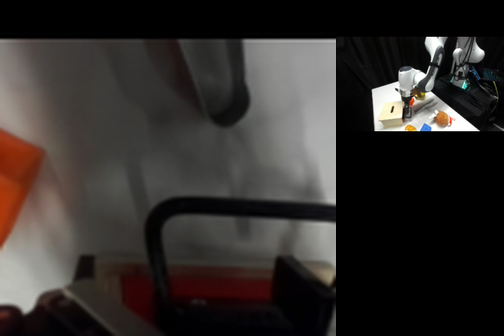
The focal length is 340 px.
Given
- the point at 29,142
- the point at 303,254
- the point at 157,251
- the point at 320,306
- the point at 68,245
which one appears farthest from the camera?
the point at 303,254

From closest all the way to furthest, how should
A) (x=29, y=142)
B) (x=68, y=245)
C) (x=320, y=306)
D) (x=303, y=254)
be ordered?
(x=320, y=306) → (x=29, y=142) → (x=68, y=245) → (x=303, y=254)

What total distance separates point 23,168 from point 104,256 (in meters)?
0.08

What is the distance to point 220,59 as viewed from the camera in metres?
0.18

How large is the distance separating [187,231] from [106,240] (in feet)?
0.16

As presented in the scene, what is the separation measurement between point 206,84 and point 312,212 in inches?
3.11

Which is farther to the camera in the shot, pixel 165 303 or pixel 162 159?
pixel 162 159

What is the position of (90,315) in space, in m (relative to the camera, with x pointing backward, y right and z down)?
(-0.090, -0.022, 0.042)

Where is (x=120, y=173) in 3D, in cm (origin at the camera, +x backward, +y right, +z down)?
(-18.7, -2.6, 0.3)

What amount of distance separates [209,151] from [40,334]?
13.1 cm

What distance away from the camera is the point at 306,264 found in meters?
0.22

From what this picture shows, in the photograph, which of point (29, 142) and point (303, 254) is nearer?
point (29, 142)

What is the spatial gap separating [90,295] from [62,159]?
10.0 cm

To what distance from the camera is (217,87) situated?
0.18m

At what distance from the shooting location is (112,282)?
0.19m

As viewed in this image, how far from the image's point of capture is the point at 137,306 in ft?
0.56

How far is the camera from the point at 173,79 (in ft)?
0.59

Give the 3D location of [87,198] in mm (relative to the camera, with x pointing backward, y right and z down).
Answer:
(-188, -46, 17)

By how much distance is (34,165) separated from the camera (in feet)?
0.52

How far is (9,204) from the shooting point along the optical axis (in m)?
0.13

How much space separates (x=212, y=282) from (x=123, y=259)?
0.179ft

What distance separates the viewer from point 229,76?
0.593 ft

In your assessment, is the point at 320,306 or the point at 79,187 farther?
the point at 79,187
